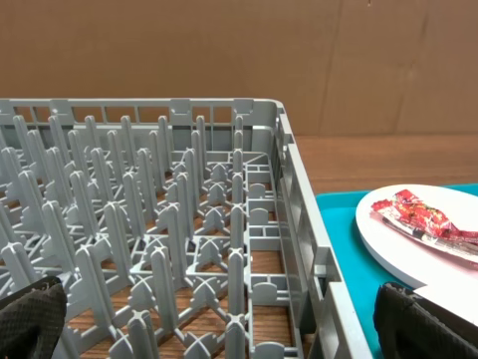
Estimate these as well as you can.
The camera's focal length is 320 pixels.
- which object is farther from the fingertips, the teal tray at [365, 275] or the red wrapper? just the name please.
= red wrapper
- Say left or right: where is the gripper relative to the grey dish rack at [63, 176] in the picture?
= right
- In the image, should the grey dish rack at [63, 176] move up or down to reach the teal tray at [365, 275]?
= down
